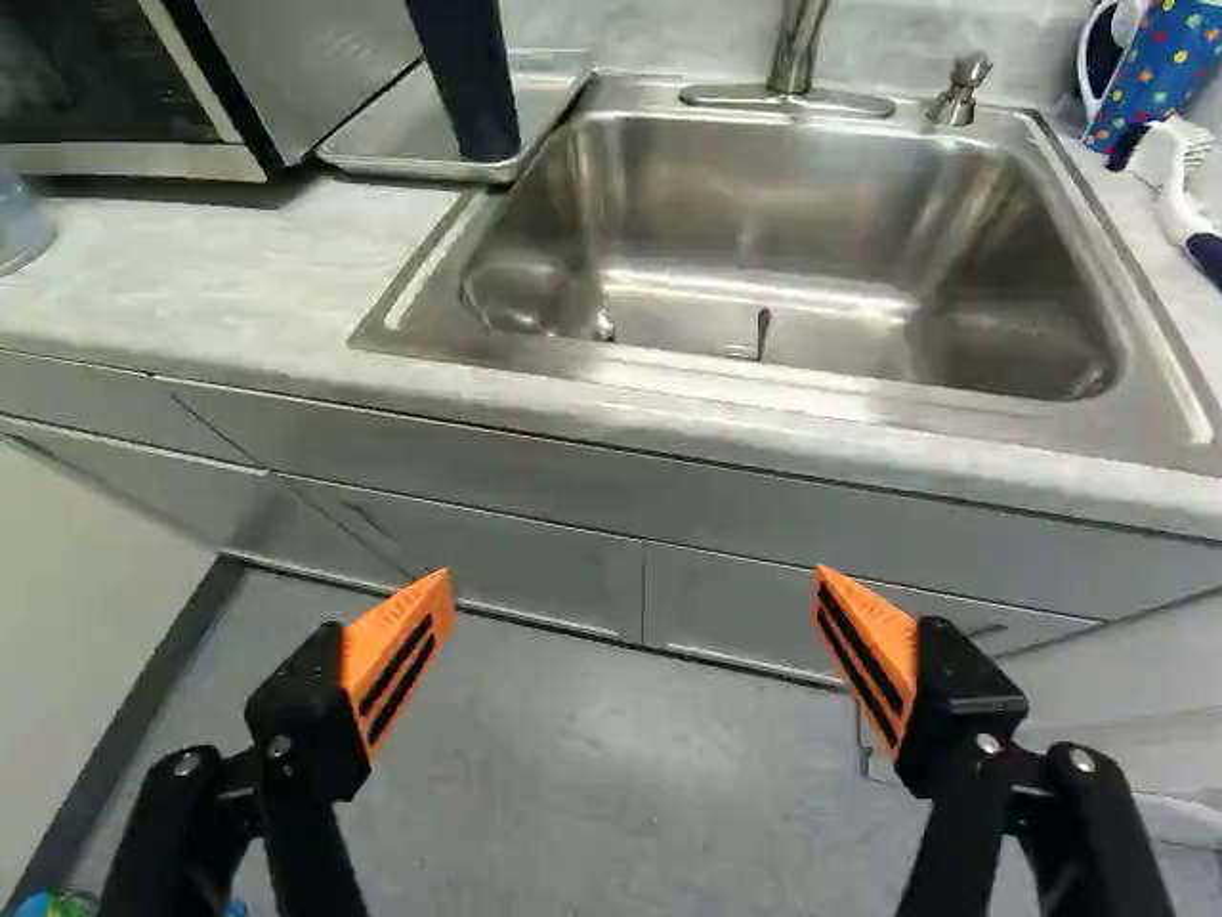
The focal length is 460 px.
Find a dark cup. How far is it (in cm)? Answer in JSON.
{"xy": [470, 86], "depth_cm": 44.3}
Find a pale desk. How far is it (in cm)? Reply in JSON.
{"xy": [172, 279], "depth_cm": 40.9}
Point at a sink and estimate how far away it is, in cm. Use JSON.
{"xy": [764, 381], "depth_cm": 32.1}
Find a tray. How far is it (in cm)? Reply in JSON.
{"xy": [392, 153], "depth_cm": 48.9}
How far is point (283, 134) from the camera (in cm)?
43.5
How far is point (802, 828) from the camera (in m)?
0.873
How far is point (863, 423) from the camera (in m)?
0.301
